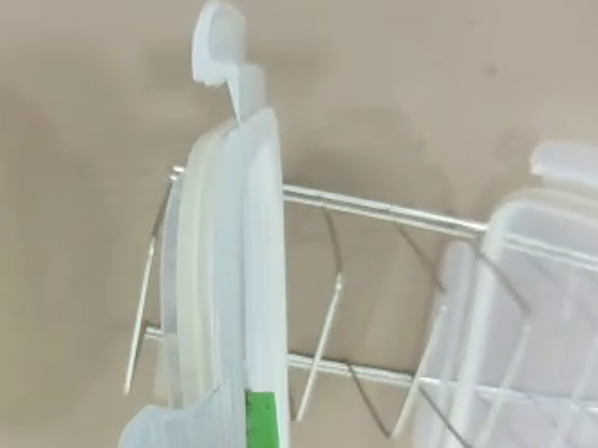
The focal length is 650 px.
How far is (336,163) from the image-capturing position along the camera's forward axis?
0.33 metres

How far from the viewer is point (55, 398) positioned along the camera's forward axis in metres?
0.35

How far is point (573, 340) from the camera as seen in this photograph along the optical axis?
370mm

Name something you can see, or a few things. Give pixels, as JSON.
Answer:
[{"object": "lid", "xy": [232, 257]}]

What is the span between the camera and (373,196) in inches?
13.15

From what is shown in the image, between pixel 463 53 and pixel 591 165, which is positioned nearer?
pixel 463 53

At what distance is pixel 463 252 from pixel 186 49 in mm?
176

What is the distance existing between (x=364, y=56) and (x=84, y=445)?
10.53 inches

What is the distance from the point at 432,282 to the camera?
349 mm

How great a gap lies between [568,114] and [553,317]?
116 mm

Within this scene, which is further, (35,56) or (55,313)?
(55,313)

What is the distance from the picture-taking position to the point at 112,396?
34.9cm

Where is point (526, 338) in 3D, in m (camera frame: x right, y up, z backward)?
(0.134, -0.064, -0.366)

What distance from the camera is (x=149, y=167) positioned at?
0.32 m

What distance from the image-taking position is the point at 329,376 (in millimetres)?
358

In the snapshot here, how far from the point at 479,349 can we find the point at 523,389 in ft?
0.16

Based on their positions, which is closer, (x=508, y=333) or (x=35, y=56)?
(x=35, y=56)

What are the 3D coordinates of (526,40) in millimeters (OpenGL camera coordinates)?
(119, 96, -320)
